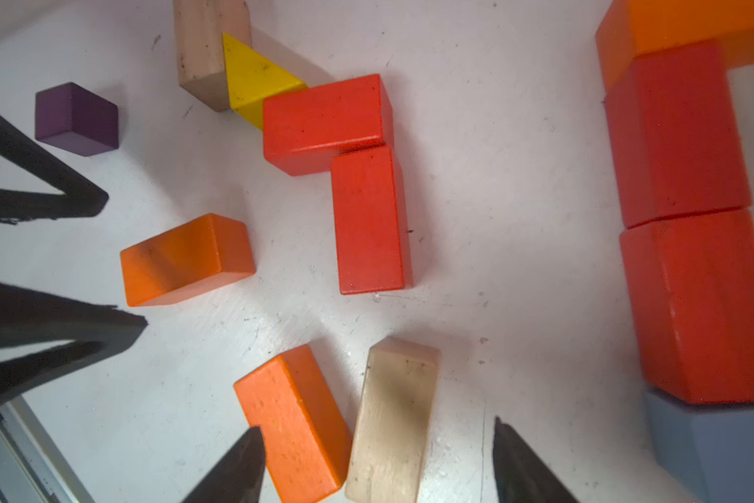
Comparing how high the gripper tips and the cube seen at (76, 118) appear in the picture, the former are lower.
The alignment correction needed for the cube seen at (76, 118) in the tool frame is 7.4in to the left and 2.6in up.
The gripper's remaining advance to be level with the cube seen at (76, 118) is 5.9in.
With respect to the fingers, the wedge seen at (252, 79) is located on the left.
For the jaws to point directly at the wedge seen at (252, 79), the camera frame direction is up.
